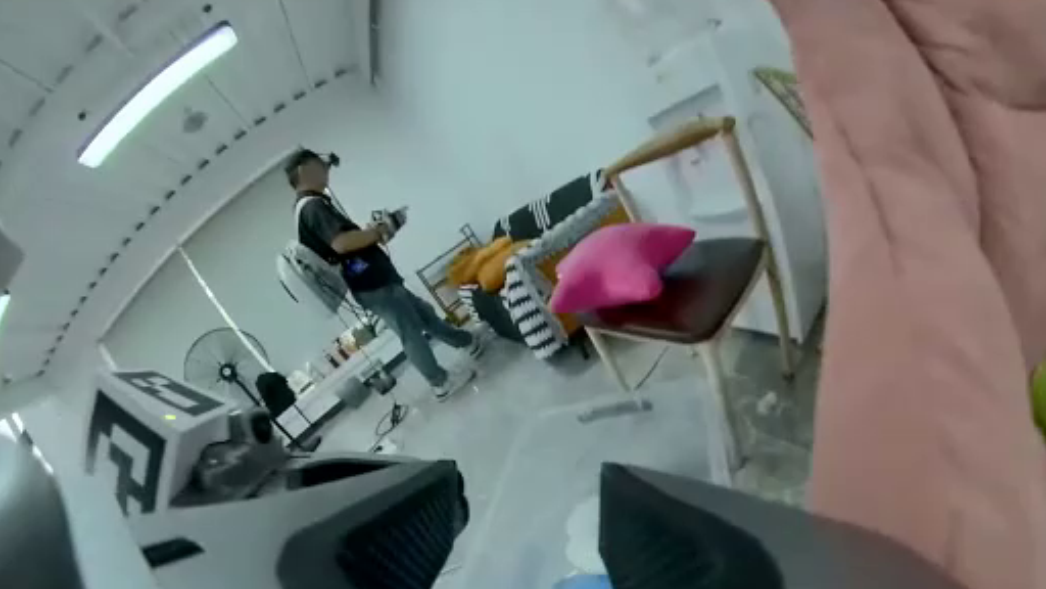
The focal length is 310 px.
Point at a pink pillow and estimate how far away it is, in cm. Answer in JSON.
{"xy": [615, 264], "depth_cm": 56.2}
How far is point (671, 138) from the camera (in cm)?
61.7
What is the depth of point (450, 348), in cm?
256.4
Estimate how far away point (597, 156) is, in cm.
130.4
